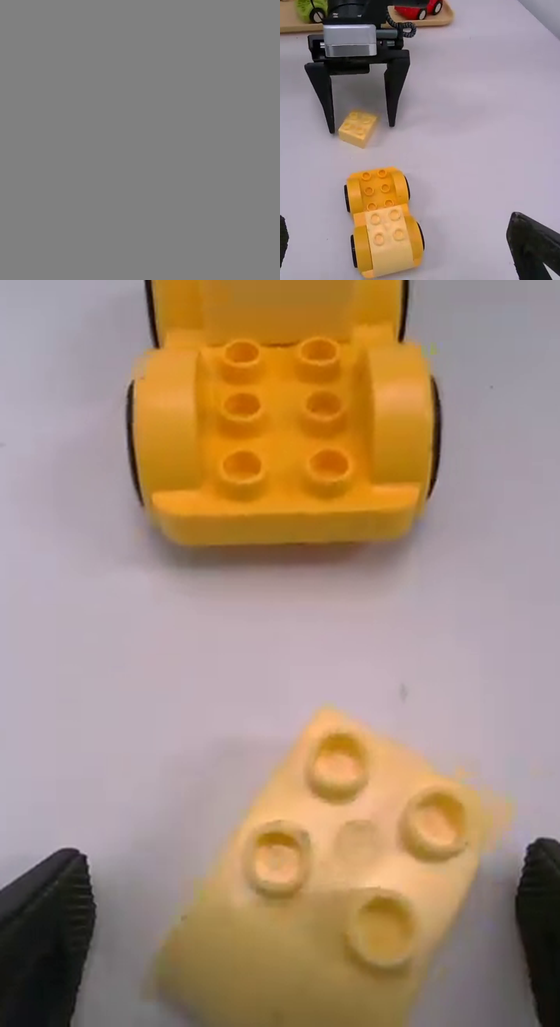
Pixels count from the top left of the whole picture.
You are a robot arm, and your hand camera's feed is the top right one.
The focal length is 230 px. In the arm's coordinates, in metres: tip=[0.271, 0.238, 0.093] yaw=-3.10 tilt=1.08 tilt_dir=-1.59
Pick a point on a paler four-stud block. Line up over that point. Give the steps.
Paler four-stud block: pixel (389, 254)
Where the gripper would land: (384, 263)
Gap right in the picture ≈ 0.003 m
Gap up in the picture ≈ 0.006 m
Picture right, in the arm's axes = (cos(yaw), sin(yaw)) = (cos(-3.10), sin(-3.10)) = (-0.999, -0.042)
Picture up, in the arm's axes = (-sin(yaw), cos(yaw)) = (0.042, -0.999)
Move = gap right × picture right + gap up × picture up = 0.003 × (-0.999, -0.042) + 0.006 × (0.042, -0.999) = (-0.003, -0.006) m
New position = tip + move = (0.271, 0.238) + (-0.003, -0.006) = (0.268, 0.232) m
Distance to move = √((-0.003)² + (-0.006)²) = 0.007 m
Lined up to begin with (within 0.02 m)? 0.007 < 0.02, so yes
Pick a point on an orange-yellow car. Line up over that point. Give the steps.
Orange-yellow car: pixel (378, 190)
Where the gripper would land: (384, 263)
Gap right in the picture ≈ -0.006 m
Gap up in the picture ≈ 0.065 m
Picture right, in the arm's axes = (cos(yaw), sin(yaw)) = (cos(-3.10), sin(-3.10)) = (-0.999, -0.042)
Picture up, in the arm's axes = (-sin(yaw), cos(yaw)) = (0.042, -0.999)
Move = gap right × picture right + gap up × picture up = -0.006 × (-0.999, -0.042) + 0.065 × (0.042, -0.999) = (0.009, -0.065) m
New position = tip + move = (0.271, 0.238) + (0.009, -0.065) = (0.280, 0.173) m
Distance to move = √(0.009² + (-0.065)²) = 0.066 m
Lined up to begin with (within 0.02 m)? 0.066 ≥ 0.02, so no
